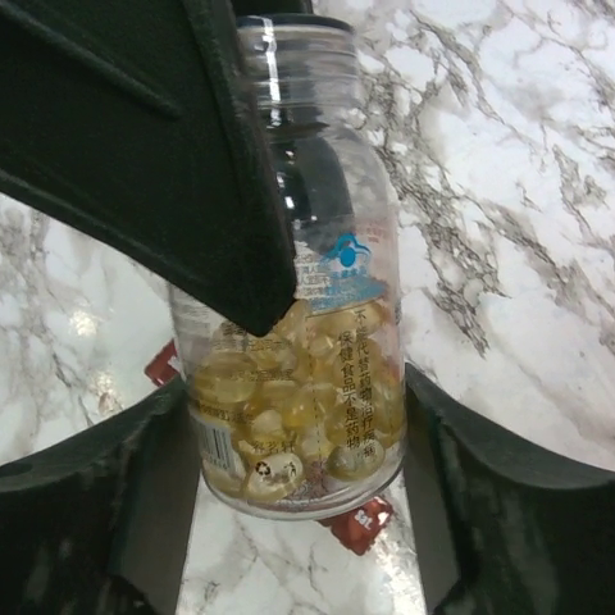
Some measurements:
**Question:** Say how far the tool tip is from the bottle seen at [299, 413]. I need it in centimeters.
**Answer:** Estimated at 4.0 cm.

